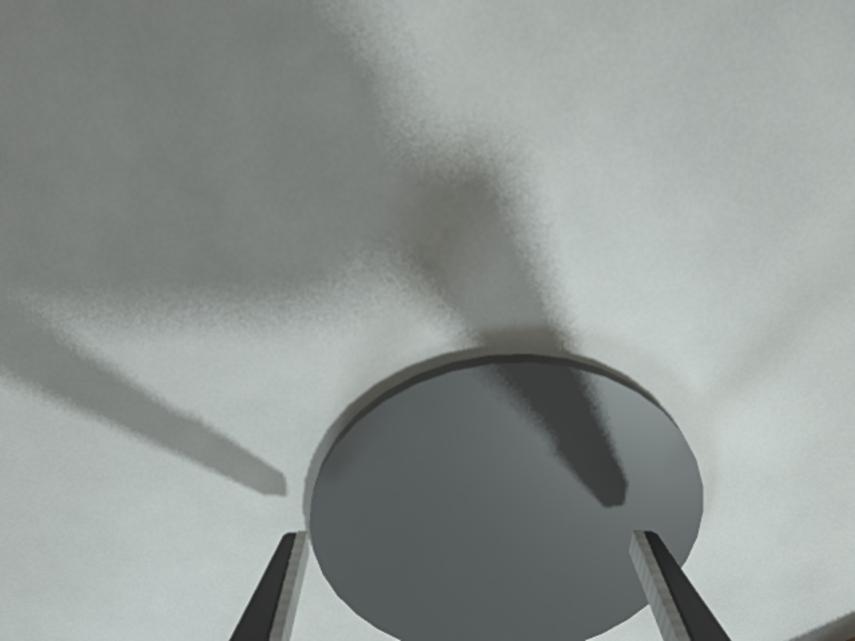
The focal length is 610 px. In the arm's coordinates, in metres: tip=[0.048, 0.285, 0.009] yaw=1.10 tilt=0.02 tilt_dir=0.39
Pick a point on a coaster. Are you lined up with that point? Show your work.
Coaster: pixel (502, 501)
Where the gripper would land: (466, 513)
Gap right in the picture ≈ 0.009 m
Gap up in the picture ≈ 0.004 m
Picture right, in the arm's axes = (cos(yaw), sin(yaw)) = (cos(1.10), sin(1.10)) = (0.454, 0.891)
Picture up, in the arm's axes = (-sin(yaw), cos(yaw)) = (-0.891, 0.454)
Move = gap right · picture right + gap up · picture up = 0.009 · (0.454, 0.891) + 0.004 · (-0.891, 0.454) = (0.001, 0.010) m
New position = tip + move = (0.048, 0.285) + (0.001, 0.010) = (0.049, 0.295) m
Length of the move = √(0.001² + 0.010²) = 0.010 m
Lined up (within 0.02 m)? 0.010 < 0.02, so yes
